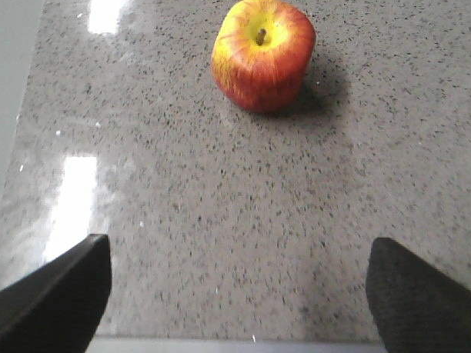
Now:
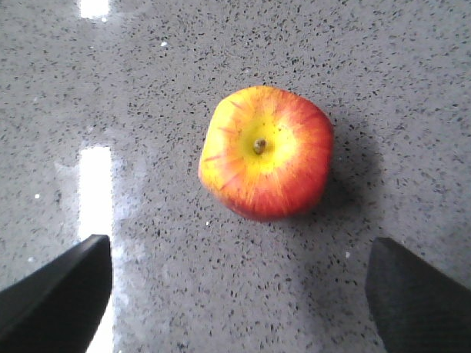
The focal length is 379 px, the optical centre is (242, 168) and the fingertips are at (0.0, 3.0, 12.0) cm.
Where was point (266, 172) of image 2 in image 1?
[264, 50]
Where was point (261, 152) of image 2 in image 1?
[261, 43]
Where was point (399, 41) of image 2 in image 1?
[372, 6]
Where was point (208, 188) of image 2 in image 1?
[218, 65]
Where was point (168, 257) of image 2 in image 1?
[174, 141]
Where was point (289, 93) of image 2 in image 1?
[287, 3]
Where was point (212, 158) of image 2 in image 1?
[225, 36]
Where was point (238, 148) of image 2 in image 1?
[246, 31]
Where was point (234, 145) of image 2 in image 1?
[243, 29]
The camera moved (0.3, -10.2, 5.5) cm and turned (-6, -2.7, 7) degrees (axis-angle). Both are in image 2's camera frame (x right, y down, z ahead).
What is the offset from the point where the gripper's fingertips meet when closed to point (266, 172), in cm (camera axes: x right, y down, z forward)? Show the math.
Match in image 1: (264, 50)
Lens distortion: small
Without the rotation = (264, 50) rotated by (6, 2.7, -7) degrees = (265, 1)
Disparity in y = 1 − 172 = -171 px
Pixels from centre = 1 − 168 = -167 px
Depth = (focal length × move down − pixels from centre × move ahead) ÷ disparity = (379 × (-10.2) − (-167) × 5.5) ÷ (-171) = (-3865.8 − (-918.5)) ÷ (-171) = -2947.3 ÷ (-171) = 17.2 cm
Right of the camera = (x − centre x) × depth ÷ focal length = (266 − 242) × 17.2 ÷ 379 = 1.1 cm
Down from the camera = (y − centre y) × depth ÷ focal length = (172 − 168) × 17.2 ÷ 379 = 0.2 cm
Offset = (right, down, depth) − fingertips = (1.1, 0.2, 17.2) − (0.0, 3.0, 12.0) = (1.1, -2.8, 5.2) cm
Between the fingers? no
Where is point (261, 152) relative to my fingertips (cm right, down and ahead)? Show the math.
Match in image 1: (261, 43)
Lens distortion: small
Without the rotation = (261, 43) rotated by (6, 2.7, -7) degrees = (262, -6)
Disparity in y = -6 − 152 = -158 px
Pixels from centre = -6 − 168 = -174 px
Depth = (focal length × move down − pixels from centre × move ahead) ÷ disparity = (379 × (-10.2) − (-174) × 5.5) ÷ (-158) = (-3865.8 − (-957)) ÷ (-158) = -2908.8 ÷ (-158) = 18.4 cm
Right of the camera = (x − centre x) × depth ÷ focal length = (261 − 242) × 18.4 ÷ 379 = 0.9 cm
Down from the camera = (y − centre y) × depth ÷ focal length = (152 − 168) × 18.4 ÷ 379 = -0.8 cm
Offset = (right, down, depth) − fingertips = (0.9, -0.8, 18.4) − (0.0, 3.0, 12.0) = (0.9, -3.8, 6.4) cm
Between the fingers? no
